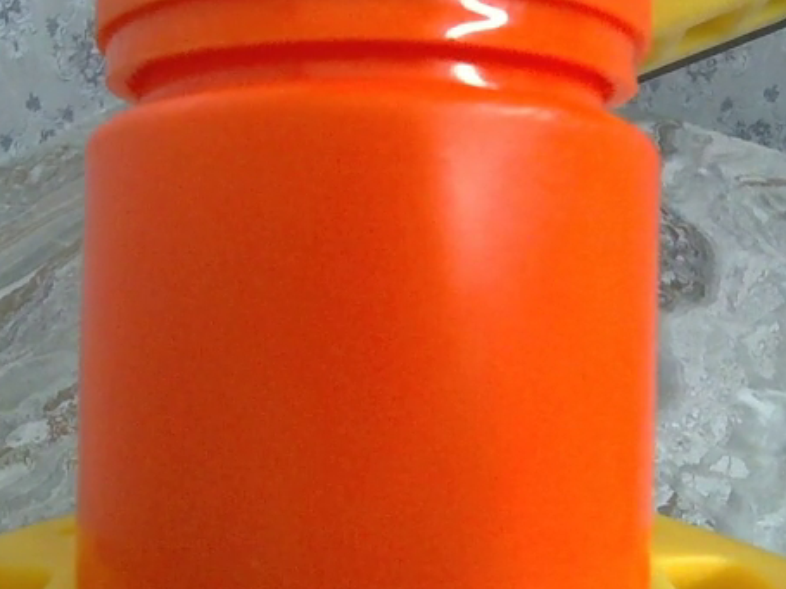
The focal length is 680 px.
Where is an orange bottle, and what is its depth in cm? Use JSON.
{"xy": [370, 254], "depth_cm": 4.5}
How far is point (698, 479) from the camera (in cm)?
29.0
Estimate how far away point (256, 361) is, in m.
0.047
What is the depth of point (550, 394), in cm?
4.8
